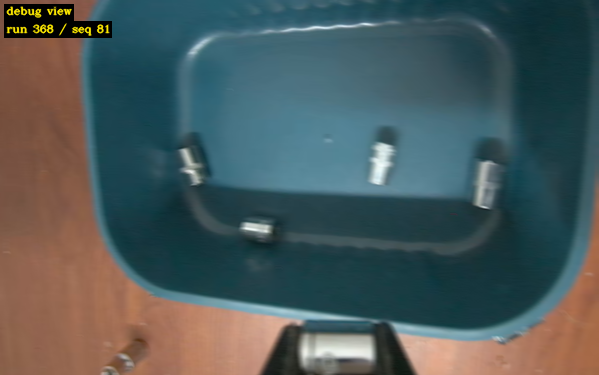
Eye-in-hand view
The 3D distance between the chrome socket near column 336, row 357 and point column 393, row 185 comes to 12.8 cm.
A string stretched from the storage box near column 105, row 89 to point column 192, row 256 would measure 10.7 cm.
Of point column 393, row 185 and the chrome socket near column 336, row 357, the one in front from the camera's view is the chrome socket near column 336, row 357.
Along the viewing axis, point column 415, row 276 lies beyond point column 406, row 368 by 10.1 cm.
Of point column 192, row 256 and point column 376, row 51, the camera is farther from point column 192, row 256.
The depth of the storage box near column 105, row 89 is 19.3 cm.
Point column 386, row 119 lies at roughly 18.5 cm from the camera.
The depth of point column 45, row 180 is 29.4 cm.
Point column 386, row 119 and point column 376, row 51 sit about 4.0 cm from each other.
